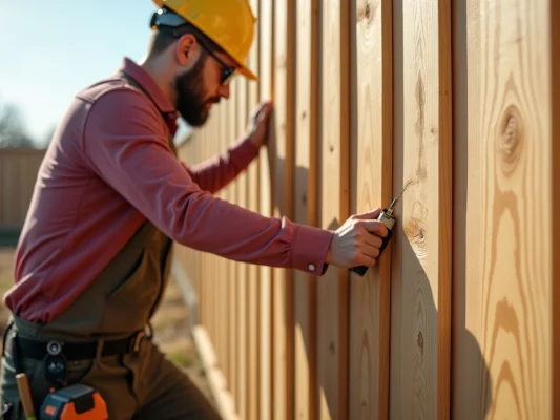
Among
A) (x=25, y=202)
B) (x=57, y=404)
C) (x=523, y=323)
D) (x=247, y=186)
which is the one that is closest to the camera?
(x=523, y=323)

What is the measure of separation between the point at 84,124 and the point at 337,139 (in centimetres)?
95

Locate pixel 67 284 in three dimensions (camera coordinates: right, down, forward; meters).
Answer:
(-0.85, 0.30, 2.23)

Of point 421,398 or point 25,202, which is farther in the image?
point 25,202

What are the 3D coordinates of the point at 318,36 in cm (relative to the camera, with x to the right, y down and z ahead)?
(17, -74, 240)

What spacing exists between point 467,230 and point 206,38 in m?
1.49

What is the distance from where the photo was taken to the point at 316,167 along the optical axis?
243 centimetres

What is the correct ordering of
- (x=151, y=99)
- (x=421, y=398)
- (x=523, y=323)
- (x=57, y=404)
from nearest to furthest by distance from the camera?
(x=523, y=323) → (x=421, y=398) → (x=57, y=404) → (x=151, y=99)

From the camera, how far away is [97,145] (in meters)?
2.04

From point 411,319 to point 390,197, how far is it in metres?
0.39

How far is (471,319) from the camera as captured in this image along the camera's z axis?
1.44m

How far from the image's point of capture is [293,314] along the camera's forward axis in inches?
107

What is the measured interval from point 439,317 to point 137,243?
132 cm

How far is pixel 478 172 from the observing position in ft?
4.57

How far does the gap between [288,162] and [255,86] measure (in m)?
0.87

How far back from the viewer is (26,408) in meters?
2.09

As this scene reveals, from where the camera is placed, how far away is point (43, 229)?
2237 mm

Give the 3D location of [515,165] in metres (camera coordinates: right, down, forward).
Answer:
(0.52, -0.10, 1.26)

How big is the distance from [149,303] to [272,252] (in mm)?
866

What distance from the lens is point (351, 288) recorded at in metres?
2.11

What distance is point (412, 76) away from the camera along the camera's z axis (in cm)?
166

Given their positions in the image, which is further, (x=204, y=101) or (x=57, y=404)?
(x=204, y=101)

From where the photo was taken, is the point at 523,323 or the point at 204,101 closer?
the point at 523,323
